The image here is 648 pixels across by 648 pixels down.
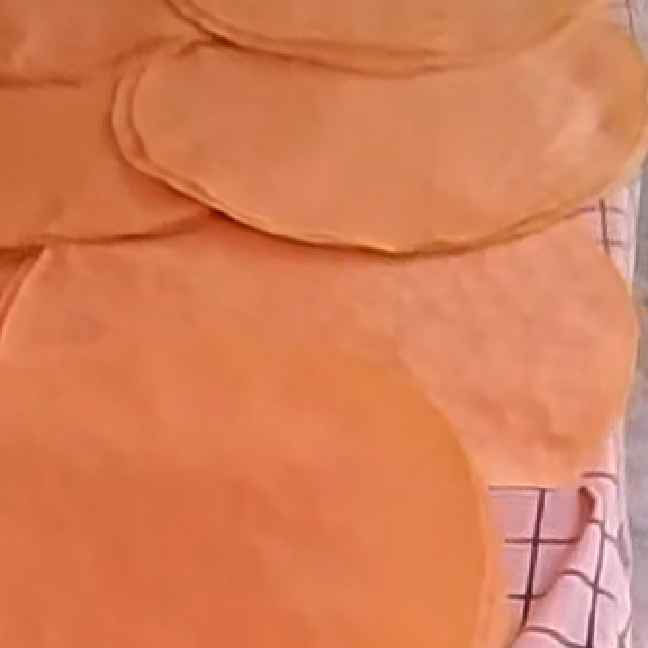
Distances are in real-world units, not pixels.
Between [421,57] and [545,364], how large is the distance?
32.4 centimetres

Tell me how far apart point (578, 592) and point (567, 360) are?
0.648 ft

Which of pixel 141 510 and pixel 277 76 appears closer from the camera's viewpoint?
pixel 141 510

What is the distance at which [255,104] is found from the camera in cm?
105.6

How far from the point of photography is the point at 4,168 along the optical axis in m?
0.955

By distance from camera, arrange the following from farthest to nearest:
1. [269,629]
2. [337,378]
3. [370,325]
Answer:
[370,325]
[337,378]
[269,629]

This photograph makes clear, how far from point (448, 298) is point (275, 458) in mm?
203

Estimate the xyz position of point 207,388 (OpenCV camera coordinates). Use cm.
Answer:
(-5.7, 3.2, 69.7)

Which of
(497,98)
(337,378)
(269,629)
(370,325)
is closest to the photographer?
(269,629)

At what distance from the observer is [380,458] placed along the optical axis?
644 millimetres

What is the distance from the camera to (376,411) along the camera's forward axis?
0.662 meters

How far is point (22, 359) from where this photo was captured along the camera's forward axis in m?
0.757

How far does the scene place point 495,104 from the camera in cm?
99.5

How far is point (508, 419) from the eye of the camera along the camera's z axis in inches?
29.47

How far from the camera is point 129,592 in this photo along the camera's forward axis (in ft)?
2.047

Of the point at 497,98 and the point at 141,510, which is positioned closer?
the point at 141,510

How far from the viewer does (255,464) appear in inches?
25.86

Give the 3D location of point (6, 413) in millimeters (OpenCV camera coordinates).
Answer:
(-156, 44, 696)

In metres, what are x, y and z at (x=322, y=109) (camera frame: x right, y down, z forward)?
(-0.001, -0.152, 1.039)

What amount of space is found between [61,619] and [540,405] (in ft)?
0.942

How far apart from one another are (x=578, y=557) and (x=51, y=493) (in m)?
0.246

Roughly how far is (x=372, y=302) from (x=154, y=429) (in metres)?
0.189
